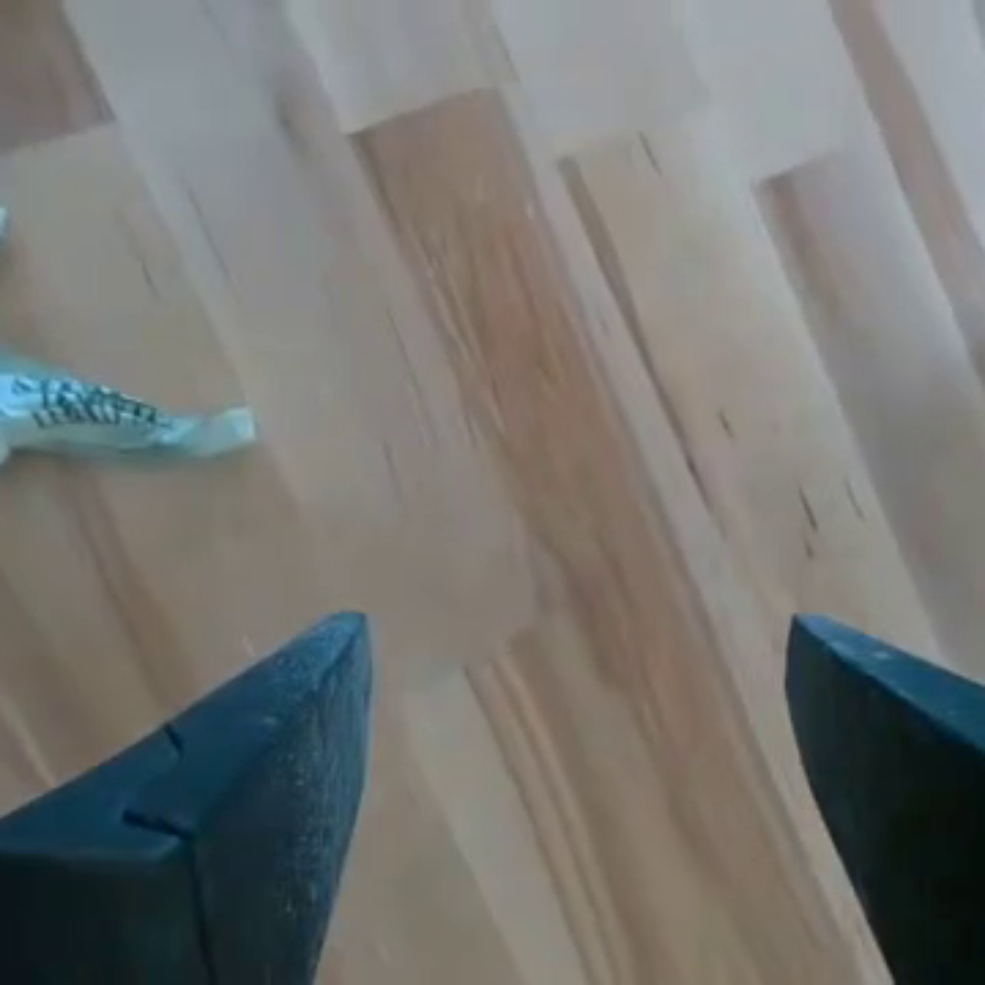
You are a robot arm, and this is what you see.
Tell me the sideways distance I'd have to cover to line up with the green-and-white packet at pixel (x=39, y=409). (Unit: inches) left by 3.8
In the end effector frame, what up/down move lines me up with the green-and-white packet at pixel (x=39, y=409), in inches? up by 0.5
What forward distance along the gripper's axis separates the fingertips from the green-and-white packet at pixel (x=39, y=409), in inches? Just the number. 2.6
